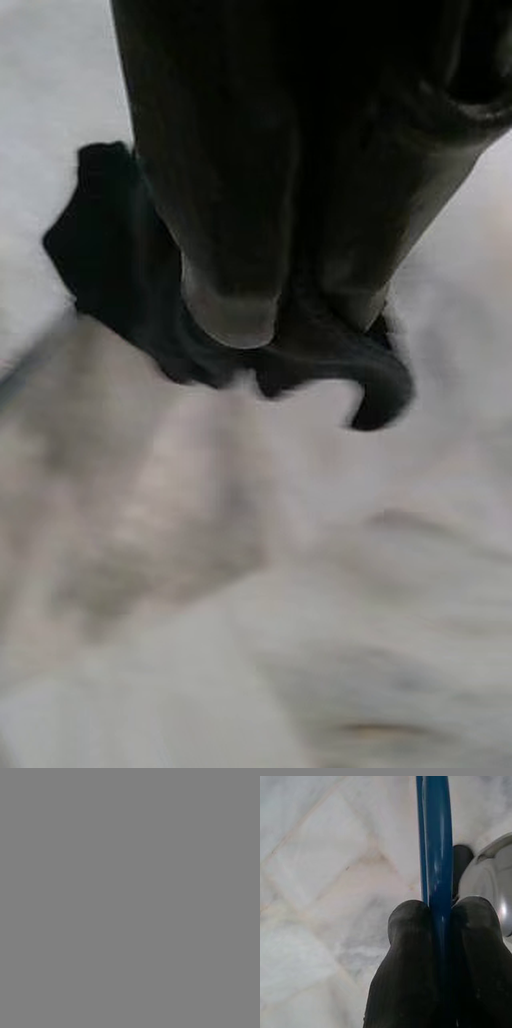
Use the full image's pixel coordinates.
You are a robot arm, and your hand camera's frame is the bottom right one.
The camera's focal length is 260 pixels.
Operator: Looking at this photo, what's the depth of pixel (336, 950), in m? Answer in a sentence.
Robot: In camera coordinates, pixel (336, 950) has a depth of 0.642 m.
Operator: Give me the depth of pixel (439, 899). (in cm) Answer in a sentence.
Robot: The estimated depth of pixel (439, 899) from the camera is 8.3 cm.
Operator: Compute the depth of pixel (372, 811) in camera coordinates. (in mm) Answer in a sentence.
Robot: In camera coordinates, pixel (372, 811) has a depth of 571 mm.
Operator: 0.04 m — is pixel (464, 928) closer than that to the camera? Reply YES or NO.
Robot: NO
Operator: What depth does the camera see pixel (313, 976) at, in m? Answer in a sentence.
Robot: From where the picture was taken, pixel (313, 976) is about 0.664 m away.
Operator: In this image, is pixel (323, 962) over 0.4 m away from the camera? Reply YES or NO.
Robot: YES
